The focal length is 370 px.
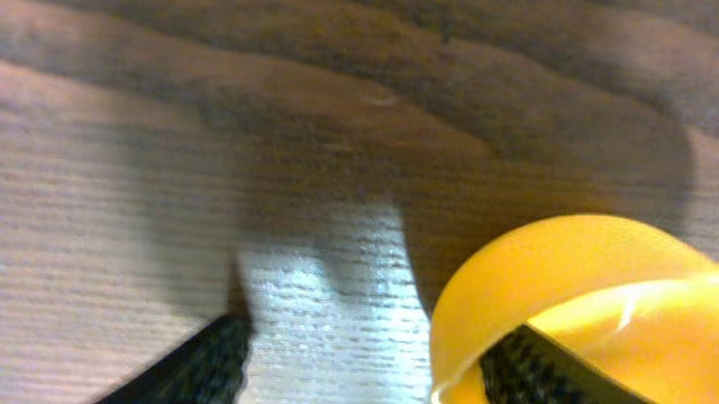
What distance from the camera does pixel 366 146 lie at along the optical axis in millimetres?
75

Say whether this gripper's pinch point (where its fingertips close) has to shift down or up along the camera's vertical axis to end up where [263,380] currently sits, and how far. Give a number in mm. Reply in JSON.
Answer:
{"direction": "down", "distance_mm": 18}

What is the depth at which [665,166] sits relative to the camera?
0.259 ft

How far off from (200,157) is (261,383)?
6.9 cm

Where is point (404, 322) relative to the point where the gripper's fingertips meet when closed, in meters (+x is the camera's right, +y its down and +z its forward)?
(0.012, -0.002, 0.002)

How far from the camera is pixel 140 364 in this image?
10.1cm

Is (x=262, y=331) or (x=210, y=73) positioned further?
(x=262, y=331)

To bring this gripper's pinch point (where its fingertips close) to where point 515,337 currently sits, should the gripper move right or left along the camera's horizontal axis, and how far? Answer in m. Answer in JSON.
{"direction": "right", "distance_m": 0.034}

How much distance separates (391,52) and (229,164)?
4.0 cm

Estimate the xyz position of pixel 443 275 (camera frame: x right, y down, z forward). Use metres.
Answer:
(0.020, 0.018, 0.090)

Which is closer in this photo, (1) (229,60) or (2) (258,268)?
(1) (229,60)

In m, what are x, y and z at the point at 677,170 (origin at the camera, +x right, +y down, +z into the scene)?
(0.069, -0.007, 0.079)

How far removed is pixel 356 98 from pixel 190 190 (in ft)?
0.134

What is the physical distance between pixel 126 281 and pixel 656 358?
0.130 m

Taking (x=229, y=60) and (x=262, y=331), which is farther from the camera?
(x=262, y=331)

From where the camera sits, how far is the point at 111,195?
0.079 metres

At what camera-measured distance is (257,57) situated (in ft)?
0.220

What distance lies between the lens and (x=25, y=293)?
0.293 feet

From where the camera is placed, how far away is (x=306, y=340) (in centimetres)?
9.9

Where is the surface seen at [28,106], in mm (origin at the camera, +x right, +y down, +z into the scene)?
(-65, -19, 70)

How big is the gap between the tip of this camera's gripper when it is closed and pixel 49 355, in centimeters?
8.5

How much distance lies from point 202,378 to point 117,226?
0.128 feet

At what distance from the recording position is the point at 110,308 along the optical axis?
0.302 ft

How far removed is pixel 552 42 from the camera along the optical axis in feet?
0.220
